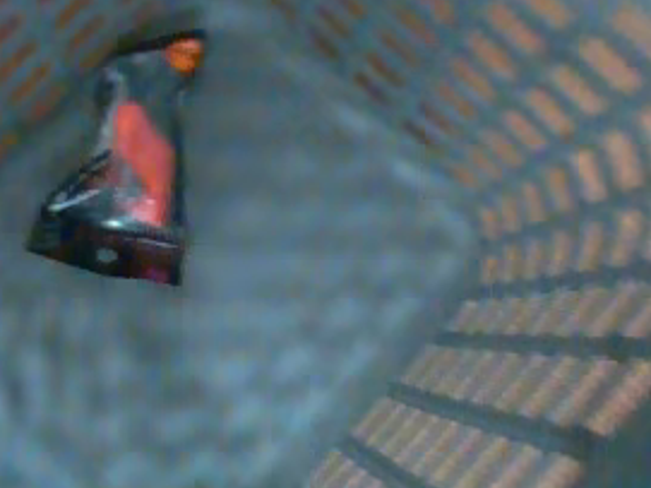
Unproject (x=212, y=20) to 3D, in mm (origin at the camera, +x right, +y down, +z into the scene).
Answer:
(-62, -122, 427)

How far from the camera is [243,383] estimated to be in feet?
1.33

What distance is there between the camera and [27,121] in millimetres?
389

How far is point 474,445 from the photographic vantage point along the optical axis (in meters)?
0.27

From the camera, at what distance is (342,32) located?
0.39 metres

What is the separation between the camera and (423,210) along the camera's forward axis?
0.43 metres

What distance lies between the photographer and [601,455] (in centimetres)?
20.5

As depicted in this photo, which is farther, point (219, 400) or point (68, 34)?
point (219, 400)

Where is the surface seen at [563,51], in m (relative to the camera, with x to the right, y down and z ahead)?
(0.086, -0.070, 0.294)

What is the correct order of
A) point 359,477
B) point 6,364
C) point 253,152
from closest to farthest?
point 359,477 < point 6,364 < point 253,152

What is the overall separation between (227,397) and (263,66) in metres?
0.18

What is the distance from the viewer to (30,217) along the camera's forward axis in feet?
1.33

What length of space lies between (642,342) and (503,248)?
16.5 centimetres

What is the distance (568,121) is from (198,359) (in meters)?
0.21

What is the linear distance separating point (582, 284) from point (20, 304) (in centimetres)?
27.4

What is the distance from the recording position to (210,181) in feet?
1.38

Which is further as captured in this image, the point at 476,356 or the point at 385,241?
the point at 385,241

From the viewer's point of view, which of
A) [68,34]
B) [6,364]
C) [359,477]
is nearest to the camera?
[359,477]

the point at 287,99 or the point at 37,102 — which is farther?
the point at 287,99

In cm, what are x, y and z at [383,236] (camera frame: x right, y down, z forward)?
(3.0, -0.4, 42.8)

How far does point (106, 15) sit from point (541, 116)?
0.21 m

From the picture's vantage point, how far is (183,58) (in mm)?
398

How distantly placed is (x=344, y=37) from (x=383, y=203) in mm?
91
